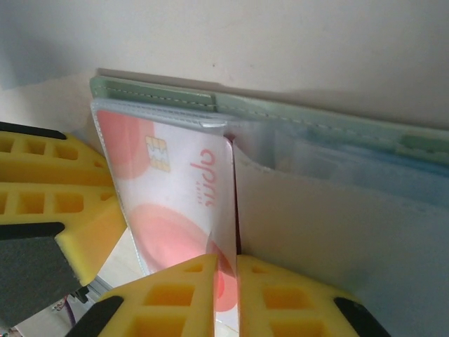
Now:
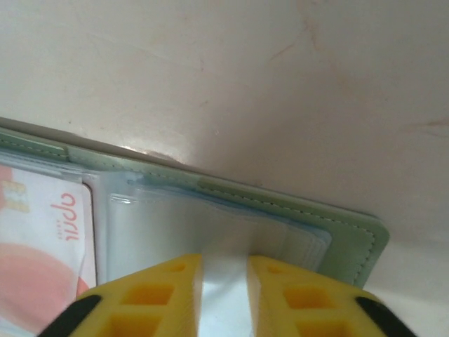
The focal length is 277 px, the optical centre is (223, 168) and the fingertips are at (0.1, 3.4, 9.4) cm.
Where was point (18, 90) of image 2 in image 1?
[162, 34]
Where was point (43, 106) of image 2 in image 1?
[186, 49]
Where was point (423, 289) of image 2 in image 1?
out of view
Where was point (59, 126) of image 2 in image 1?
[203, 72]
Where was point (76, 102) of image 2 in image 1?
[221, 36]
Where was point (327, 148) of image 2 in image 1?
out of view
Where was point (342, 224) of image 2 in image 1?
out of view
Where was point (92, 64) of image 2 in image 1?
out of view
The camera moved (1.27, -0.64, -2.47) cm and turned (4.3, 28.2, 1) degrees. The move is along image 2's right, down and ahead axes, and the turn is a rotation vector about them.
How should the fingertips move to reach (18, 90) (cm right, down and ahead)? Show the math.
Match in image 1: (162, 34)
Lens distortion: small
With the camera's turn undone = (162, 34) rotated by (-4.3, -28.2, -1) degrees = (-11, 29)
Parallax in y = 29 - 90 = -61 px
Pixels from centre = 29 - 168 = -139 px
Depth = (focal length · move down - pixels from centre · move ahead) / parallax = (277 · (-0.64) - (-139) · (-2.47)) / (-61) = (-177.28 - 343.33) / (-61) = -520.61 / (-61) = 8.5 cm
Right of the camera = (x - centre x) · depth / focal length = (18 - 223) · 8.5 / 277 = -6.3 cm
Down from the camera = (y - centre y) · depth / focal length = (90 - 168) · 8.5 / 277 = -2.4 cm
From the fingertips = (right, down, depth) - fingertips = (-6.3, -2.4, 8.5) - (0.1, 3.4, 9.4) = (-6.4, -5.8, -0.9) cm
Would closing now pinch that exact spot? no
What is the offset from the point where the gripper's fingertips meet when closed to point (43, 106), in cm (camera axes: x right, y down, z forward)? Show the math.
Match in image 1: (186, 49)
Lens distortion: small
With the camera's turn undone = (186, 49) rotated by (-4.3, -28.2, -1) degrees = (25, 52)
Parallax in y = 52 - 106 = -54 px
Pixels from centre = 52 - 168 = -116 px
Depth = (focal length · move down - pixels from centre · move ahead) / parallax = (277 · (-0.64) - (-116) · (-2.47)) / (-54) = (-177.28 - 286.52) / (-54) = -463.8 / (-54) = 8.6 cm
Right of the camera = (x - centre x) · depth / focal length = (43 - 223) · 8.6 / 277 = -5.6 cm
Down from the camera = (y - centre y) · depth / focal length = (106 - 168) · 8.6 / 277 = -1.9 cm
From the fingertips = (right, down, depth) - fingertips = (-5.6, -1.9, 8.6) - (0.1, 3.4, 9.4) = (-5.7, -5.3, -0.8) cm
Would closing now pinch that exact spot? no
